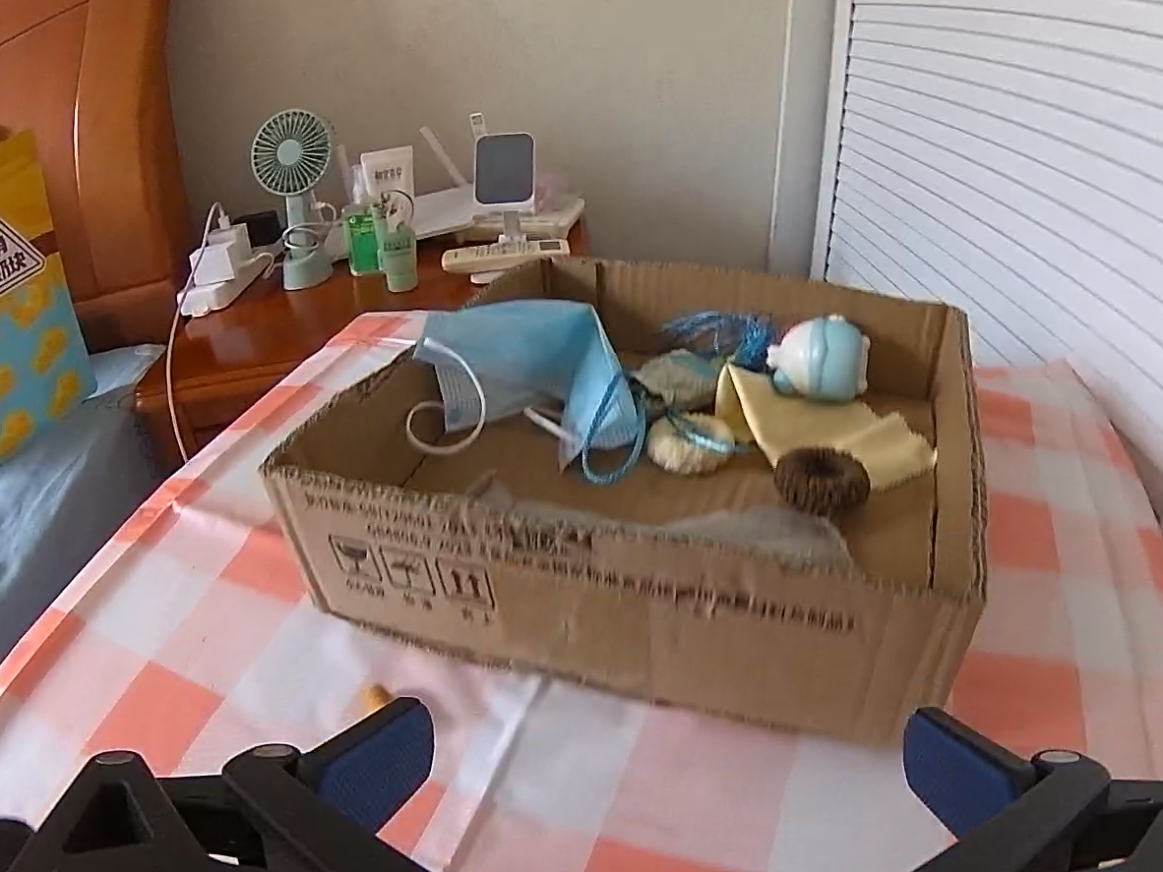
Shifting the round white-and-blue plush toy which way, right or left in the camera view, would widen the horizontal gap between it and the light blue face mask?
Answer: Right
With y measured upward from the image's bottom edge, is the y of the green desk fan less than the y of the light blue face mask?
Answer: No
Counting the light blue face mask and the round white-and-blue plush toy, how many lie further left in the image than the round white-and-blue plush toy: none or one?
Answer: One
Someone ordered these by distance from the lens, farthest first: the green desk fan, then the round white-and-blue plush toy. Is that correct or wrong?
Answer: Correct
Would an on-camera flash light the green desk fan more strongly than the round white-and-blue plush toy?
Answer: No
